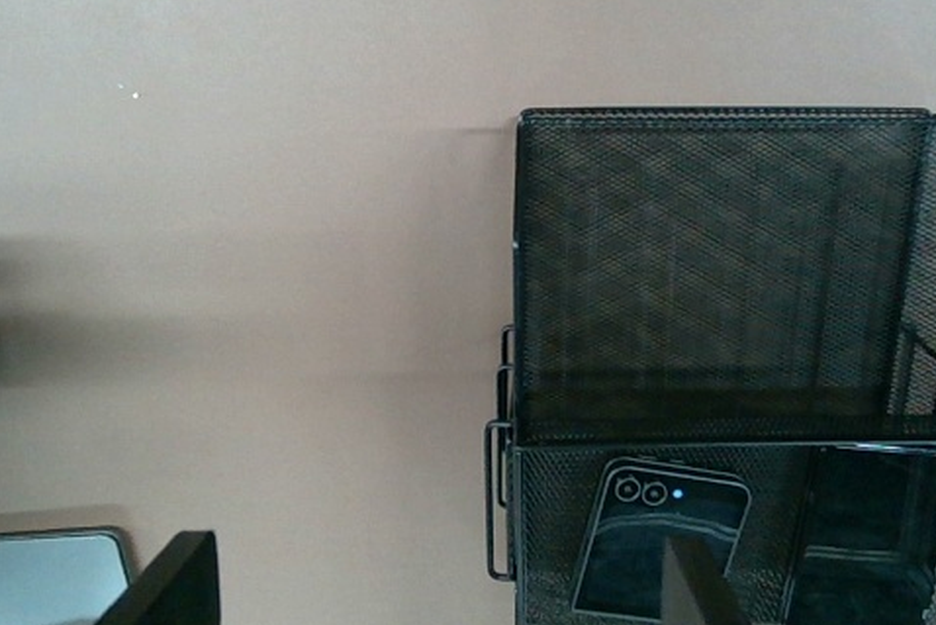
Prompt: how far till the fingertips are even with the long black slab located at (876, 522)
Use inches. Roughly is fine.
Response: 8

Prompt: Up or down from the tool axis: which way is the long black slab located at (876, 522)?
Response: down

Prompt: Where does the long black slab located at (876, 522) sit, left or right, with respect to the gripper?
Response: right

